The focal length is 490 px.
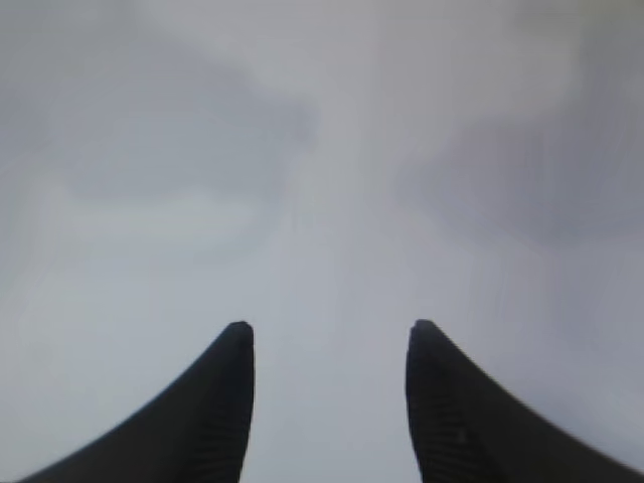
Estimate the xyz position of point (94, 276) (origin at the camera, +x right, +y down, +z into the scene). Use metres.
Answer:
(-0.117, 0.026, 0.255)

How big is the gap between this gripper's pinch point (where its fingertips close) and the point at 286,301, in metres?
0.146

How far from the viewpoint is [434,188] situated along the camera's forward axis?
0.872 ft

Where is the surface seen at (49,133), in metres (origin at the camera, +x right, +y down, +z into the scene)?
(-0.134, -0.045, 0.246)

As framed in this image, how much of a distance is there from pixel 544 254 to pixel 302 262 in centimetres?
13.4

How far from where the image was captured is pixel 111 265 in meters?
0.255

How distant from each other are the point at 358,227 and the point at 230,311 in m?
0.081

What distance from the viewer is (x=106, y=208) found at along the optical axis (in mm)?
252

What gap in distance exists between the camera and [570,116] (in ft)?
0.880

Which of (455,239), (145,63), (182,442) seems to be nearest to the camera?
(182,442)

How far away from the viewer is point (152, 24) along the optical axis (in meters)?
0.245

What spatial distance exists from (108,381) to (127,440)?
0.701 feet

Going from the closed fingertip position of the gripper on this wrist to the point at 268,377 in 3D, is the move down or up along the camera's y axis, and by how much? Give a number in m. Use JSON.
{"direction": "down", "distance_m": 0.051}

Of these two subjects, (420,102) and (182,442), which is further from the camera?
(420,102)

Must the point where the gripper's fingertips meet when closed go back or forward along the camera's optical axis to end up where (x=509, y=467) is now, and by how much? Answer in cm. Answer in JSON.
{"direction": "back", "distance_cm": 5.6}

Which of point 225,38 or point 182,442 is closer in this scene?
point 182,442

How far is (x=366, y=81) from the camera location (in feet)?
0.842

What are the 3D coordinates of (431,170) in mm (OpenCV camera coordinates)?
(58, -29, 265)

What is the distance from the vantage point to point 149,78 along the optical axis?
0.812ft

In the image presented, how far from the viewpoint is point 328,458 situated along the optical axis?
0.276m

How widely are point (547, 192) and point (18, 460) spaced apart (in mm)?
316

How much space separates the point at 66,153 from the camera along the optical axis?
0.813 feet

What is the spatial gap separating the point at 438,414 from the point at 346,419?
0.639 feet

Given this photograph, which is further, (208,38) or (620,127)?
(620,127)

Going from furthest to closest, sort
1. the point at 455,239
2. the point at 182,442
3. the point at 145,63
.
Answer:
the point at 455,239
the point at 145,63
the point at 182,442

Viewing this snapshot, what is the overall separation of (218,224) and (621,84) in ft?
0.748

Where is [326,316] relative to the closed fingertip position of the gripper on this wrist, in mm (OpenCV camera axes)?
(0, 18, 147)
